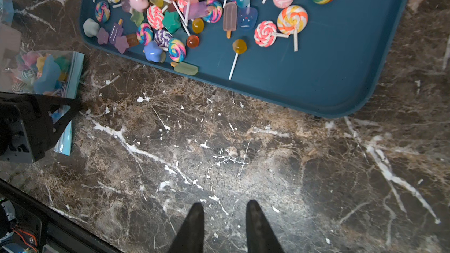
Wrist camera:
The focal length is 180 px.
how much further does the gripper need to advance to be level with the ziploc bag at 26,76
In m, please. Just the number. 0.228
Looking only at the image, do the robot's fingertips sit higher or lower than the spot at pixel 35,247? higher
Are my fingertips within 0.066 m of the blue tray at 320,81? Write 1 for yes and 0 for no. 0
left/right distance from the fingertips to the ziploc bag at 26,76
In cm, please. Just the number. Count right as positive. -33.7
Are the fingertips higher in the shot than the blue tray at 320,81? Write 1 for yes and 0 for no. 0
